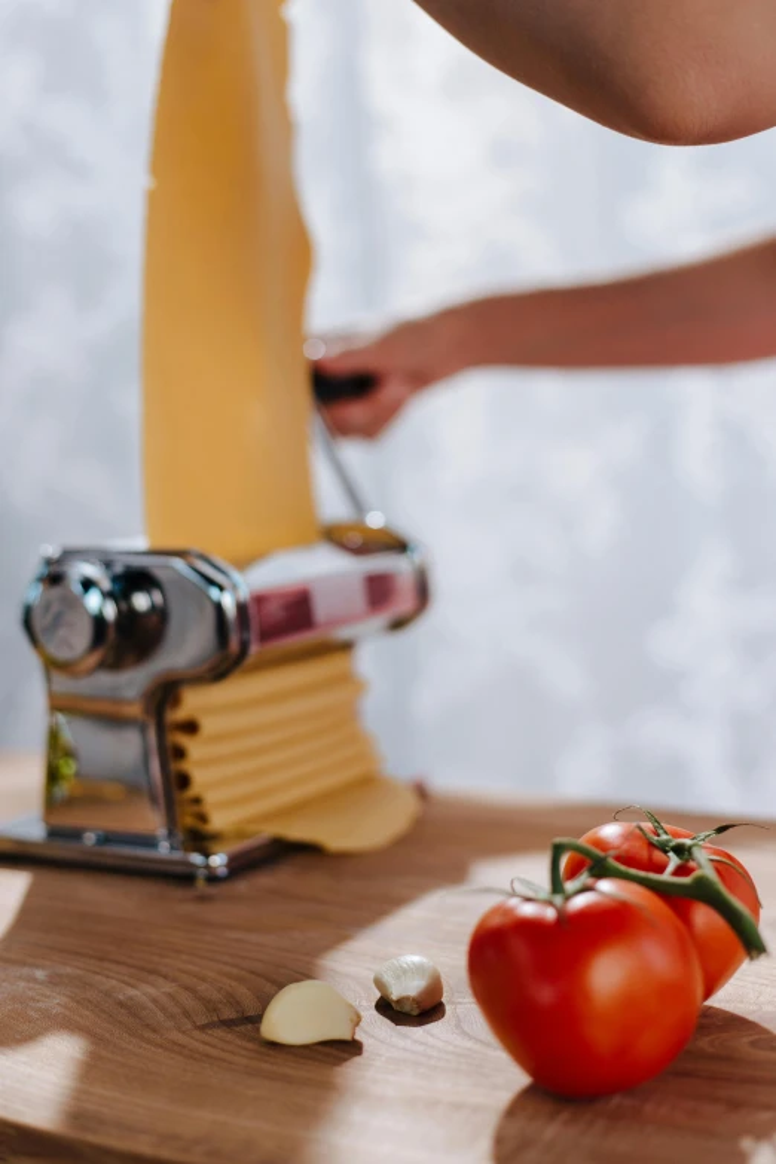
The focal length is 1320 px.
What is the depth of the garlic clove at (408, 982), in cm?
64.0
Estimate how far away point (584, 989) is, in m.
0.509
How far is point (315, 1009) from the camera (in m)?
0.609
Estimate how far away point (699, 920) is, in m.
0.588
